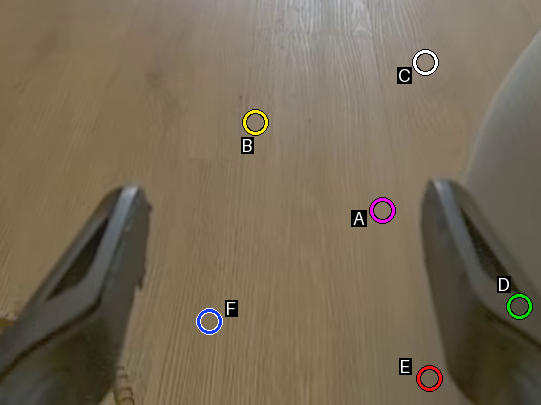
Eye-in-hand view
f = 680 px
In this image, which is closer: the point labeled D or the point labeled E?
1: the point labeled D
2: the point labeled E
1
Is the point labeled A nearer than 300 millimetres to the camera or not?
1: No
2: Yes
1
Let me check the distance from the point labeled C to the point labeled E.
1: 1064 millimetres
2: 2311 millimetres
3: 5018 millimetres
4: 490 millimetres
4
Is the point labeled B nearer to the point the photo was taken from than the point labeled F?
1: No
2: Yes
1
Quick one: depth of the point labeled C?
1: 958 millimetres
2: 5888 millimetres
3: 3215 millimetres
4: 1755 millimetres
1
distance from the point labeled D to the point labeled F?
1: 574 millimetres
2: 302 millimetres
1
